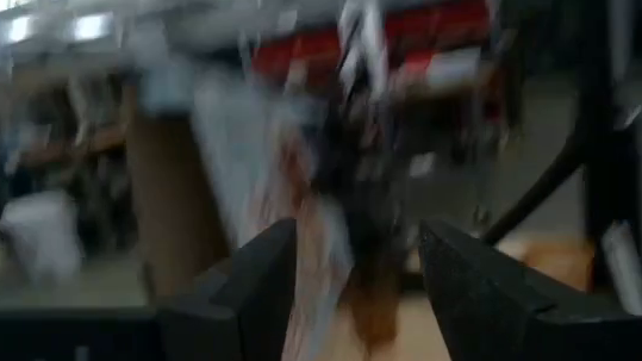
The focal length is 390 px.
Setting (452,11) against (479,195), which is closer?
(479,195)

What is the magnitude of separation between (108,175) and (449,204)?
3144mm

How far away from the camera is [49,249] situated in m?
3.39

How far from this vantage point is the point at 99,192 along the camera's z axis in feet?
12.15

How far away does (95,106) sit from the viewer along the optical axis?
11.540 ft

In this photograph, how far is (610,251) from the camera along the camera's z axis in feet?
1.76

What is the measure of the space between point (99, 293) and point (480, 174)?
3053 millimetres

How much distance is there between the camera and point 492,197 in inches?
112.15

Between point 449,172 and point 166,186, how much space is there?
303.3 cm

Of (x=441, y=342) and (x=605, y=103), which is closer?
(x=605, y=103)

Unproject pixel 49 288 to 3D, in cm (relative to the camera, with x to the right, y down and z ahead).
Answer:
(-222.4, 88.7, 320.6)

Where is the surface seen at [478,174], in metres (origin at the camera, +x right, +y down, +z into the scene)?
(1.222, -0.047, 2.963)

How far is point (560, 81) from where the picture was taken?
4.41 metres

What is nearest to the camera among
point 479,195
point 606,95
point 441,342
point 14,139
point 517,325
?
point 517,325

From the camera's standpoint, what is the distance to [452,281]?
0.278ft

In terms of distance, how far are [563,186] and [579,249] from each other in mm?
90

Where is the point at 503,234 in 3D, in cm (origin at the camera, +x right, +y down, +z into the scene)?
(27.9, 8.2, 58.3)

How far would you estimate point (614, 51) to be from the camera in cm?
46.3

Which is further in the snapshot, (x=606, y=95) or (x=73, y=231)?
(x=73, y=231)

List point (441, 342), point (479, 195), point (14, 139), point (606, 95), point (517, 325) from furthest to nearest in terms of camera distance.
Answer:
point (14, 139)
point (479, 195)
point (441, 342)
point (606, 95)
point (517, 325)

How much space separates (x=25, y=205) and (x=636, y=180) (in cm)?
406.1

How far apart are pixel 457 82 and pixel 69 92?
3.27 metres

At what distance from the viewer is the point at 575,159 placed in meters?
0.53
